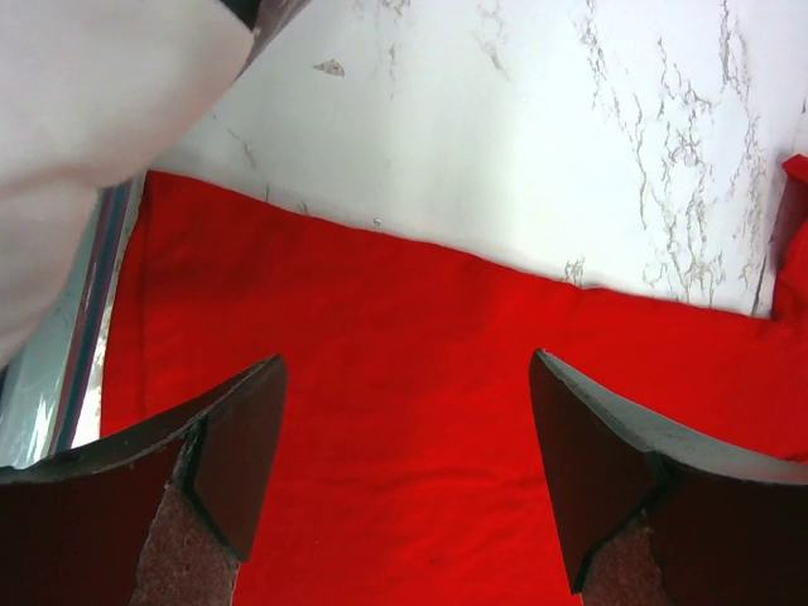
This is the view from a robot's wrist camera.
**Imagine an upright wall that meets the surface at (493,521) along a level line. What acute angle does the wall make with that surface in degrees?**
89 degrees.

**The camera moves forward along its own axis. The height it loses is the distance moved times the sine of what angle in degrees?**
66 degrees.

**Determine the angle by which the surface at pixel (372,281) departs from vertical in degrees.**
90 degrees.

